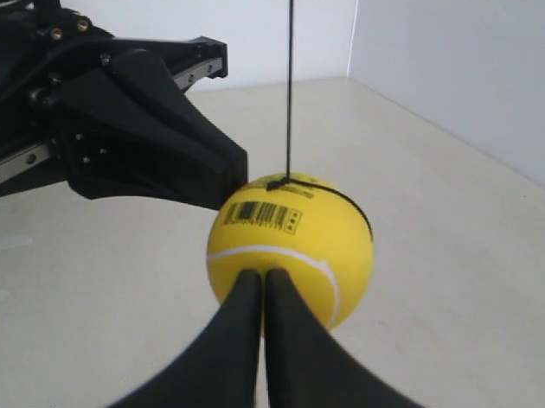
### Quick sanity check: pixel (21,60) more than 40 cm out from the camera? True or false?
false

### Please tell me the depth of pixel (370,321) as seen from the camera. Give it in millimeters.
349 mm

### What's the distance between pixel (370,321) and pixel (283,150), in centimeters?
32.4 cm

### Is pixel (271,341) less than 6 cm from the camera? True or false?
false

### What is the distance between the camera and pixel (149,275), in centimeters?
38.5 cm

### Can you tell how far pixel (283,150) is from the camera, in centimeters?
61.6 cm

